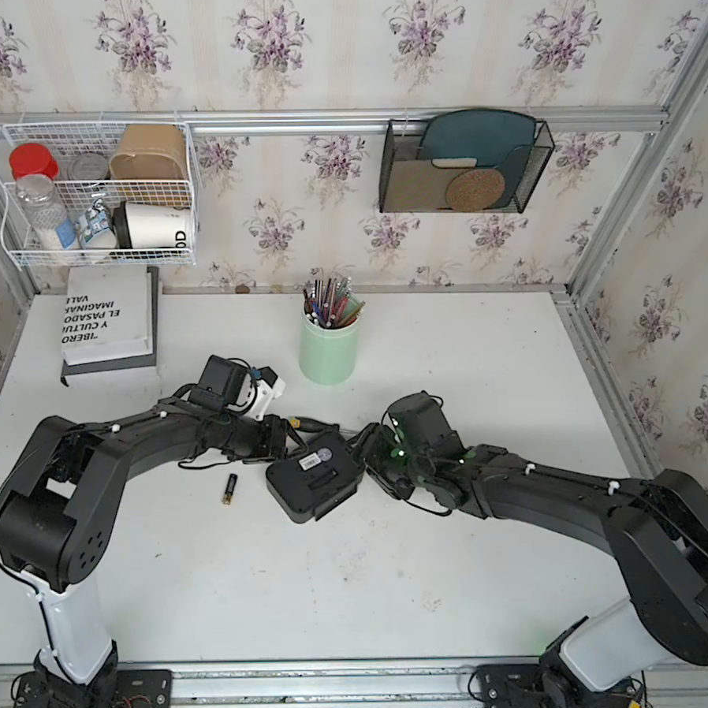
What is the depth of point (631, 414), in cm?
109.2
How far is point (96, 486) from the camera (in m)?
0.50
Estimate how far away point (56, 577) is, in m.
0.50
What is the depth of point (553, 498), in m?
0.55
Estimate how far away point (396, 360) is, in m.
1.11
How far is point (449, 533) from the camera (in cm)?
89.5
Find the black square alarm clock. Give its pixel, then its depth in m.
(308, 484), 0.910 m
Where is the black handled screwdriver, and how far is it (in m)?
(307, 423), 0.998 m
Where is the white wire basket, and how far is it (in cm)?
(96, 194), 95.7 cm
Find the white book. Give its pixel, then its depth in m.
(108, 314), 1.074 m
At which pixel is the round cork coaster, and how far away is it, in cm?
(475, 190), 99.2 cm
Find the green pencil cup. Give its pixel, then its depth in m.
(329, 355), 1.065 m
